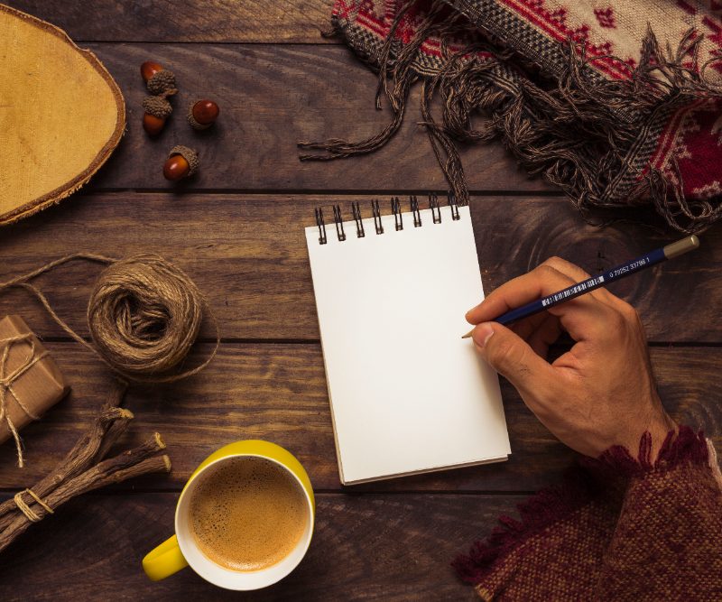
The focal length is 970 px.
Measured point to point, the spiral notebook at x=403, y=342 and the blue pencil at x=599, y=280 are 145 millimetres apart.
The actual distance between the surface at x=703, y=372 and the yellow coffee mug at x=199, y=560 is close to 374 millimetres.
The estimated distance from the ball of twine at x=144, y=315 to the surface at x=76, y=282 is 73 millimetres.
